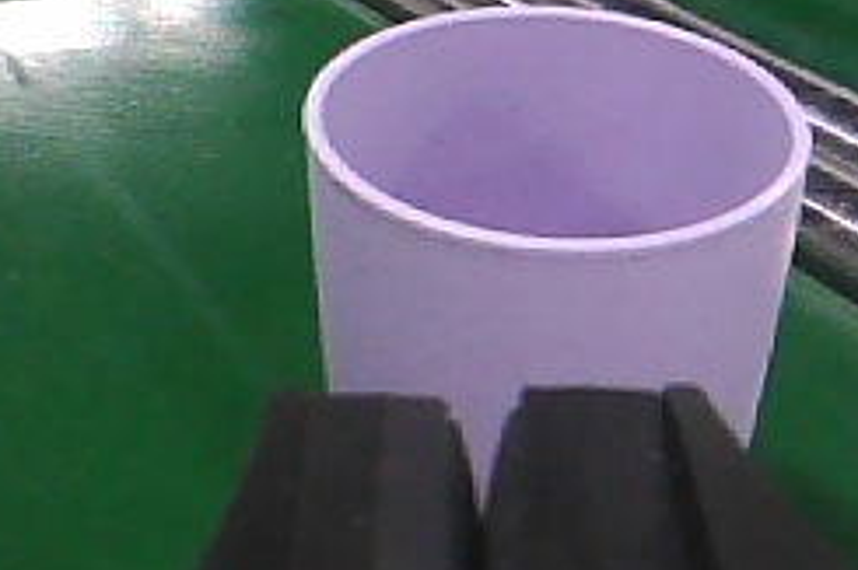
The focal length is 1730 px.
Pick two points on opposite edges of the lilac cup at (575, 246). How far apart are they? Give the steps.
True span ~ 7.1 cm
Edges: (317, 265), (795, 230)
Span in the image = sqrt((795 - 317)**2 + (265 - 230)**2) = 479 px
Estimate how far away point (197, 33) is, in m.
0.52
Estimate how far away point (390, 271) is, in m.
0.24
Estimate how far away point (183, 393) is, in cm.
36.5
